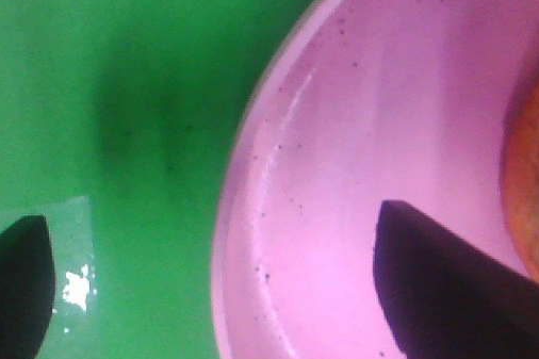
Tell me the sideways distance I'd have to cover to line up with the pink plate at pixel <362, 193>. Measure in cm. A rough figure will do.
4 cm to the right, more or less.

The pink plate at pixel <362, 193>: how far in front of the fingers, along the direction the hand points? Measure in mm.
Estimated 28 mm.

